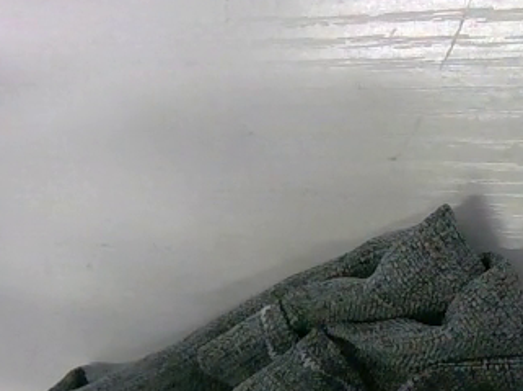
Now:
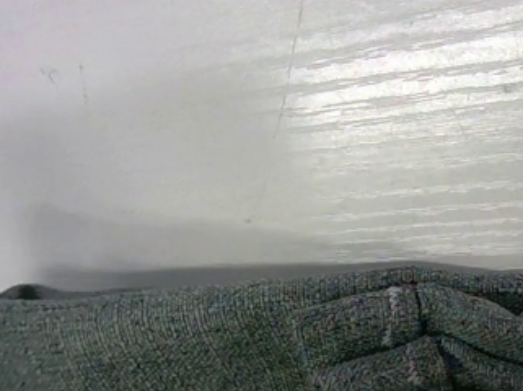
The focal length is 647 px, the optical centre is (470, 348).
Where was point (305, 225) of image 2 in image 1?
[460, 171]
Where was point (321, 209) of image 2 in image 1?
[482, 155]
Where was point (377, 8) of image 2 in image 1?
out of view
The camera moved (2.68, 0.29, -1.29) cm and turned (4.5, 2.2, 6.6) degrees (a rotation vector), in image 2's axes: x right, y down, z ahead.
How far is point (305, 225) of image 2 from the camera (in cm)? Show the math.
Match in image 1: (460, 171)
Lens distortion: small
Corrected for the turn = (460, 171) rotated by (-4.5, -2.2, -6.6) degrees = (418, 228)
Disparity in x = 418 - 305 = 113 px
Pixels from centre = 418 - 470 = -52 px
Depth = (focal length * move right - pixels from centre * move ahead) / disparity = (647 * 2.68 - (-52) * (-1.29)) / 113 = (1733.96 - 67.08) / 113 = 1666.88 / 113 = 14.8 cm
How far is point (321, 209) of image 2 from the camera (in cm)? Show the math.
Match in image 1: (482, 155)
Lens distortion: small
Corrected for the turn = (482, 155) rotated by (-4.5, -2.2, -6.6) degrees = (438, 210)
Disparity in x = 438 - 321 = 117 px
Pixels from centre = 438 - 470 = -32 px
Depth = (focal length * move right - pixels from centre * move ahead) / disparity = (647 * 2.68 - (-32) * (-1.29)) / 117 = (1733.96 - 41.28) / 117 = 1692.68 / 117 = 14.5 cm
